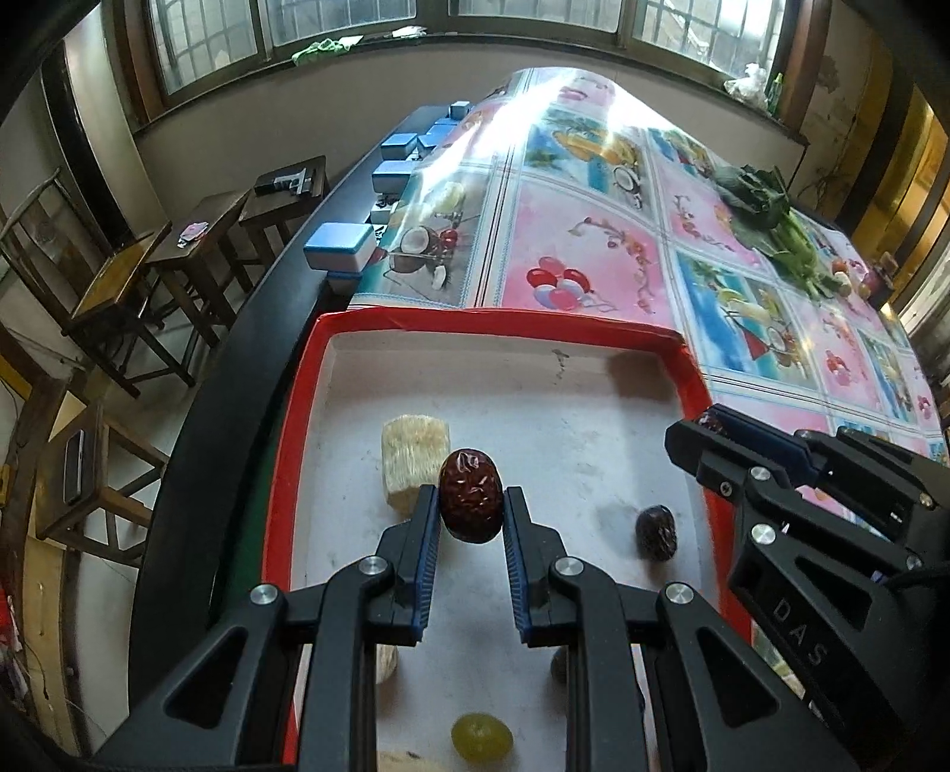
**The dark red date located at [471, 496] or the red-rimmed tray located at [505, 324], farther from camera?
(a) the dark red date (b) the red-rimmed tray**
b

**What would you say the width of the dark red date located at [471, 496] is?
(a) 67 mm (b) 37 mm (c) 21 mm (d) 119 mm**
c

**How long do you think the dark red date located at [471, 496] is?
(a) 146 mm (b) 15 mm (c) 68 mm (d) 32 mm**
d

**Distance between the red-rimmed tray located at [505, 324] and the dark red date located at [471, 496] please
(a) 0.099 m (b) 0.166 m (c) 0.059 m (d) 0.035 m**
a

